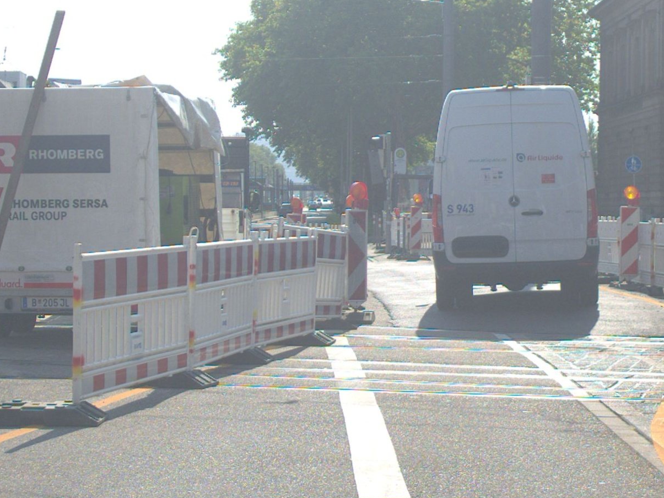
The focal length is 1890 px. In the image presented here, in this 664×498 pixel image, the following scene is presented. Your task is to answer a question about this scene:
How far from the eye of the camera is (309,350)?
57.5 ft

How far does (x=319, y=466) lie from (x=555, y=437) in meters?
1.81

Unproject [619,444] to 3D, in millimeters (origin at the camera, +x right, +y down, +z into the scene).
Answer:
(1684, 1141, 11096)

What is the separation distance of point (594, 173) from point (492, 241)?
4.61 ft

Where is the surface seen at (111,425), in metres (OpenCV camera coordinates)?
(-1.36, 1.08, 11.72)

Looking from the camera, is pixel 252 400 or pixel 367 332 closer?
pixel 252 400

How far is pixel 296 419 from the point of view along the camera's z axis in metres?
12.2

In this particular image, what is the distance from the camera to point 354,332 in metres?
19.9

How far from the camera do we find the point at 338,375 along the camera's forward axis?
1515cm

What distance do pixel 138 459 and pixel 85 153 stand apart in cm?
749

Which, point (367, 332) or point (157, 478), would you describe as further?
point (367, 332)

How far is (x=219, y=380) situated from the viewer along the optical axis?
13.9m

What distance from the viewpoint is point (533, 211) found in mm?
21642

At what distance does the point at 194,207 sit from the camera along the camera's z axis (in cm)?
1998

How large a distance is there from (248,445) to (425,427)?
1356mm

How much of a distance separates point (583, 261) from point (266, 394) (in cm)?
870

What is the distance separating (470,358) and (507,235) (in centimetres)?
531

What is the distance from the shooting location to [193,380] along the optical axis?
45.3 feet

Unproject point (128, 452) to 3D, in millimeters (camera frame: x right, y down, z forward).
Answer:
(-1155, 1147, 10743)

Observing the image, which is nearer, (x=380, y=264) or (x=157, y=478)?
(x=157, y=478)

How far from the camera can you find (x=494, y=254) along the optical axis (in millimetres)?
21637

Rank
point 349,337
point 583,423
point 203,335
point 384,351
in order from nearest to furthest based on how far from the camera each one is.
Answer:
point 583,423
point 203,335
point 384,351
point 349,337

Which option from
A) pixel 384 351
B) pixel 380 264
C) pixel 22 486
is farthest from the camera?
pixel 380 264
